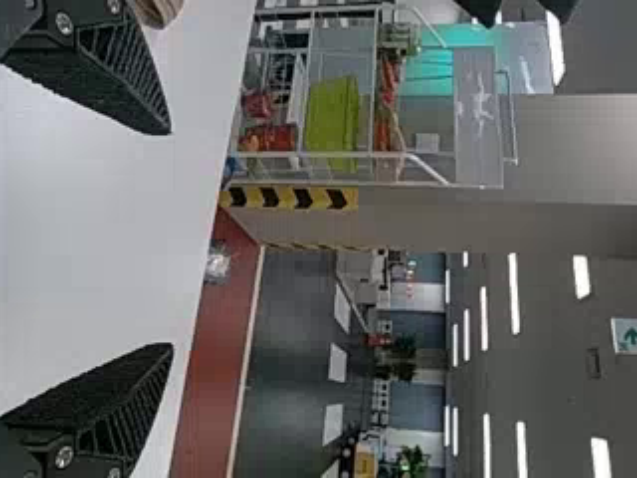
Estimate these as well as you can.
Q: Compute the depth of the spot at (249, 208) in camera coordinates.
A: Approximately 2.58 m
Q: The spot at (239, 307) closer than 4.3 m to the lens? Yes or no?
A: Yes
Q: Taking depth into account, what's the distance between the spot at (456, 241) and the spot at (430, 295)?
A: Approximately 8.16 m
